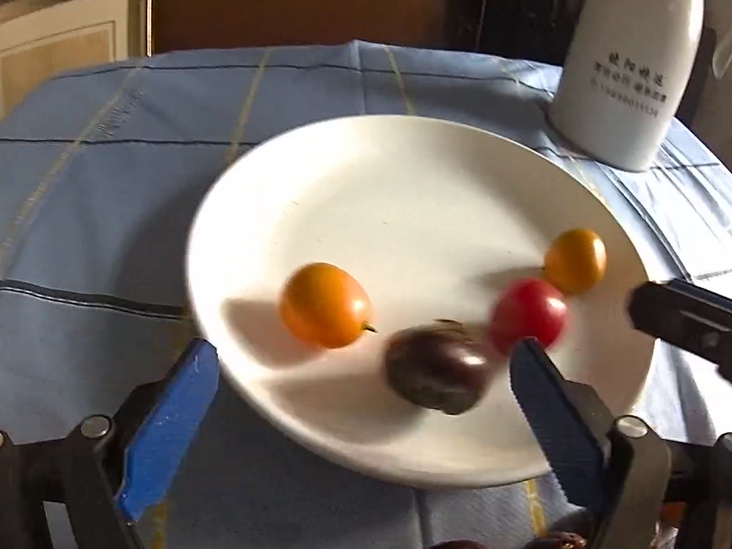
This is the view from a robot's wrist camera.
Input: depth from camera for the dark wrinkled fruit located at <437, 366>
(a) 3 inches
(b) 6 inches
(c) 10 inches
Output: (b) 6 inches
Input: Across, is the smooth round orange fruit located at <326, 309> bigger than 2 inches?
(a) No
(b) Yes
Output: (a) No
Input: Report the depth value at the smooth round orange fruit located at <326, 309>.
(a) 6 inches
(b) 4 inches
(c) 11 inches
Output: (a) 6 inches
